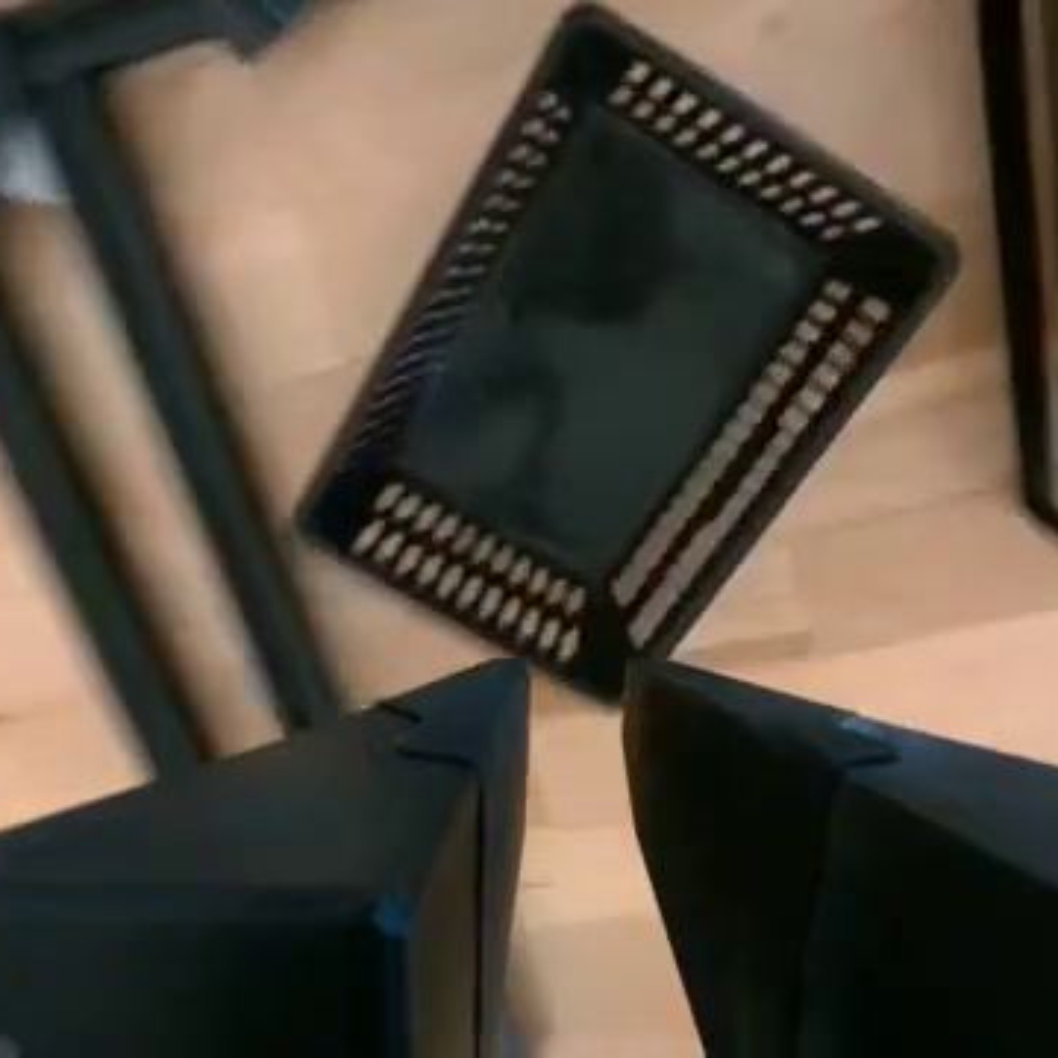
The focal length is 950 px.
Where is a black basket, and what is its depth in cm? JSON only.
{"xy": [686, 283], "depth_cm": 29.0}
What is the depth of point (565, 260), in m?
0.289
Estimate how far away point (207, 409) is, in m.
0.301
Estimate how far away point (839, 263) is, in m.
0.280
